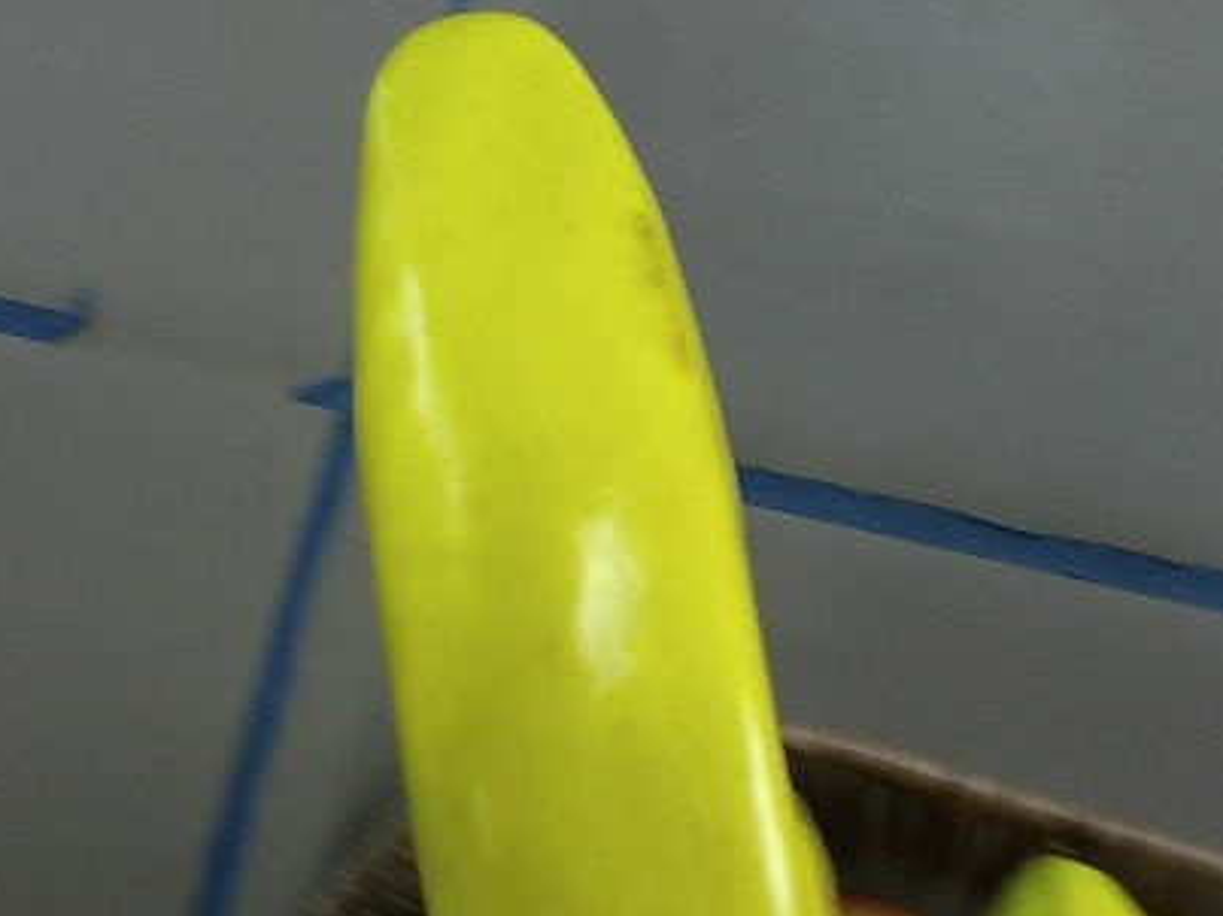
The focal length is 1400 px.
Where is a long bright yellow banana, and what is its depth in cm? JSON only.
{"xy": [626, 911], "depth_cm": 11.9}
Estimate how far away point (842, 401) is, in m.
0.37
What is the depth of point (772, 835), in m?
0.12
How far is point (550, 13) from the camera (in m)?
0.41
